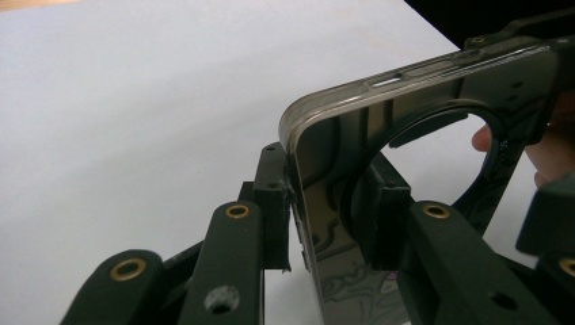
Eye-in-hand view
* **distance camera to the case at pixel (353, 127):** 3 inches
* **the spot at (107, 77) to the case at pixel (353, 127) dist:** 9 inches
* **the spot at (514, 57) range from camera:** 4 inches
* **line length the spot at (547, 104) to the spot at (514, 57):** 1 inch
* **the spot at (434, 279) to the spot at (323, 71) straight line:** 12 inches
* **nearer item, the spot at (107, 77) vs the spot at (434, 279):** the spot at (434, 279)
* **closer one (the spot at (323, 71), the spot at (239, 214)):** the spot at (239, 214)
